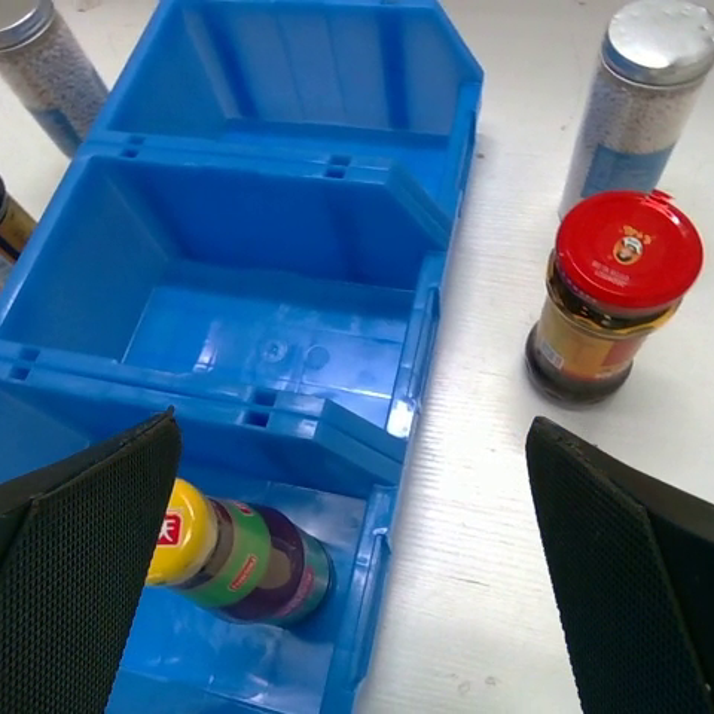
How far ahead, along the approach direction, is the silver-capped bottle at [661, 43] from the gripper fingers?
The forward distance from the fingertips along the approach axis to the silver-capped bottle at [661, 43] is 238 millimeters.
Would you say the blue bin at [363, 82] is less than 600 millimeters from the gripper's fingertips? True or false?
True
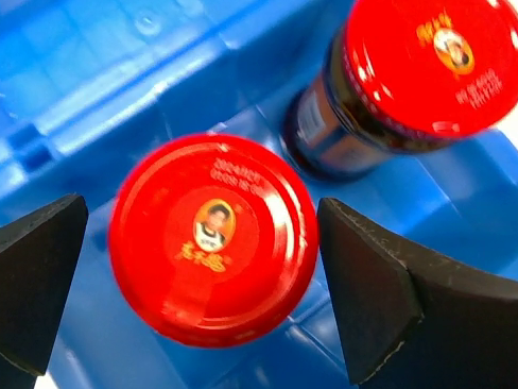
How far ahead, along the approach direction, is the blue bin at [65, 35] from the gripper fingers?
The forward distance from the fingertips along the approach axis to the blue bin is 164 millimeters.
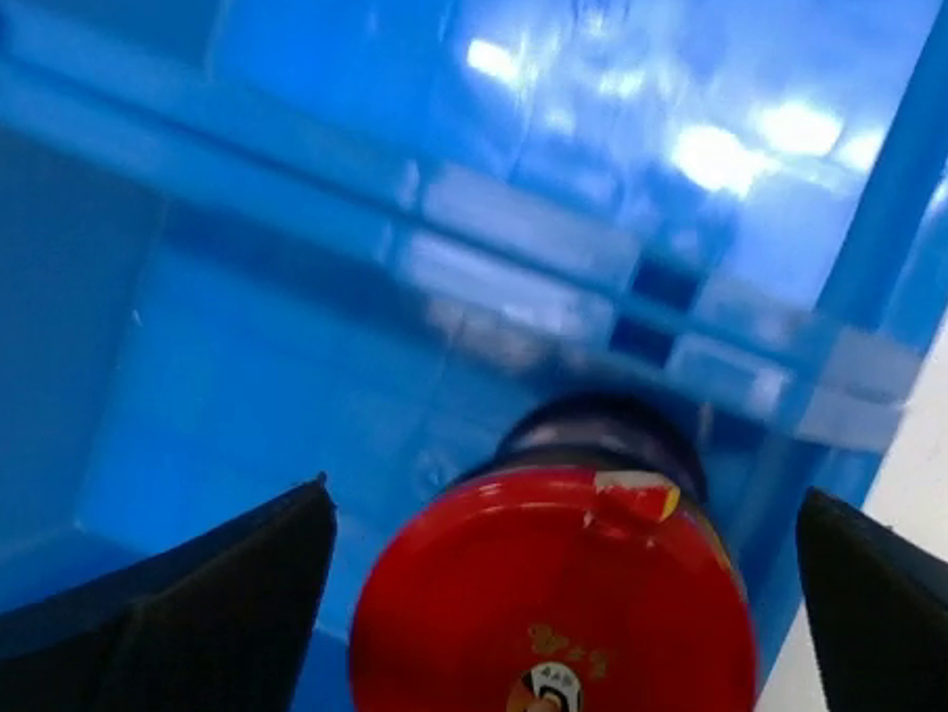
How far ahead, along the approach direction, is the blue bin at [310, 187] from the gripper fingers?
The forward distance from the fingertips along the approach axis to the blue bin is 44 millimeters.
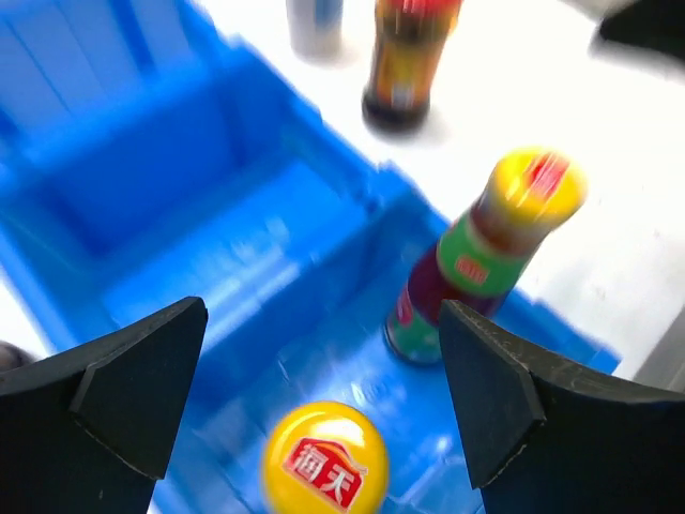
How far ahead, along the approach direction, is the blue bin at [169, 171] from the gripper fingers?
The forward distance from the fingertips along the approach axis to the blue bin is 170 millimeters.
